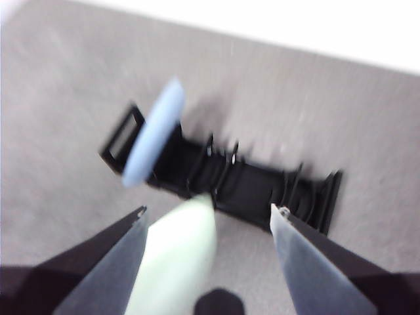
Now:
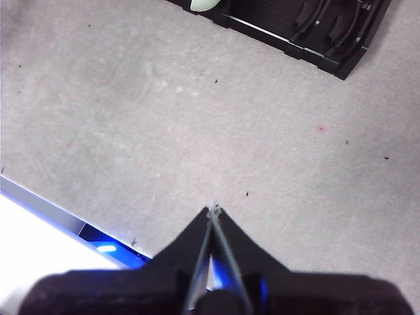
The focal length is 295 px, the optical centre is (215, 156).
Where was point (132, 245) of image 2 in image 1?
out of view
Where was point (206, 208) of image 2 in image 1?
on the gripper
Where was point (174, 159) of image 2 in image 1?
out of view
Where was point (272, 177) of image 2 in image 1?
out of view
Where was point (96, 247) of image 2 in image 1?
out of view
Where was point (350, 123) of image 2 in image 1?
hidden
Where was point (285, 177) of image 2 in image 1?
out of view
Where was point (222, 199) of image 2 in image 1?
out of view
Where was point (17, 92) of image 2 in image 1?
hidden
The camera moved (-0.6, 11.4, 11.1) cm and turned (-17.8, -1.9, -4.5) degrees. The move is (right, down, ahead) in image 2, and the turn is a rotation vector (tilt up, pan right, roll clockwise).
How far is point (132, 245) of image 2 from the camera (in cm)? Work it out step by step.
In image 1: out of view, so can't triangulate
Estimated depth ≈ 39.0 cm
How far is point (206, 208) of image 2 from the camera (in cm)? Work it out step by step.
In image 1: it moves with the camera, so can't triangulate
Estimated depth ≈ 13.1 cm
